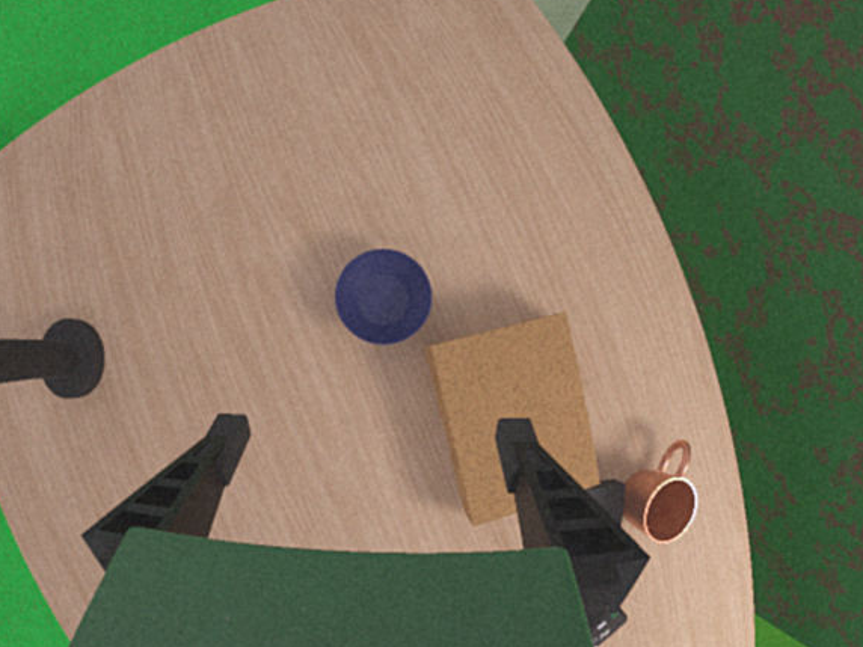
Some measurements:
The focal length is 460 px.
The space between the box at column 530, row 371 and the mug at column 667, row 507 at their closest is 0.06 metres.
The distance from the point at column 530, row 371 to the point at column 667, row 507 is 0.26 metres.
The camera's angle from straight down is 9°.
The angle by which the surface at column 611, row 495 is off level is 0°.
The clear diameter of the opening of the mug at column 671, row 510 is 0.07 metres.
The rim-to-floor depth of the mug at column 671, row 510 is 0.06 metres.
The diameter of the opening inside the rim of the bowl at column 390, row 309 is 0.09 metres.
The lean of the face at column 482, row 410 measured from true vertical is 90°.
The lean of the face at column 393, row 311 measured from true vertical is 89°.
